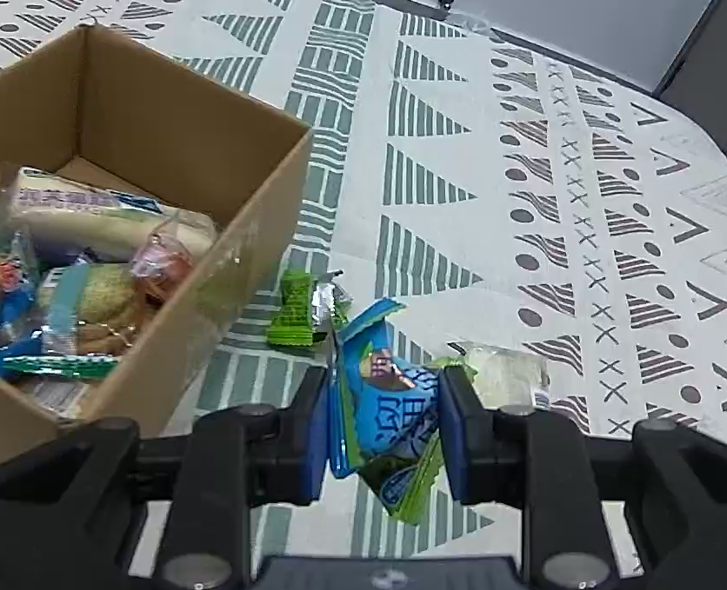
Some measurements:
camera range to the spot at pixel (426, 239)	42 cm
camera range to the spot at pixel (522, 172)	49 cm
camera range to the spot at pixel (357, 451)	14 cm
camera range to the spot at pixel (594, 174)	53 cm
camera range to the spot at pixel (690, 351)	42 cm
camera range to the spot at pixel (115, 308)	26 cm
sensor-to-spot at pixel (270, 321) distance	35 cm
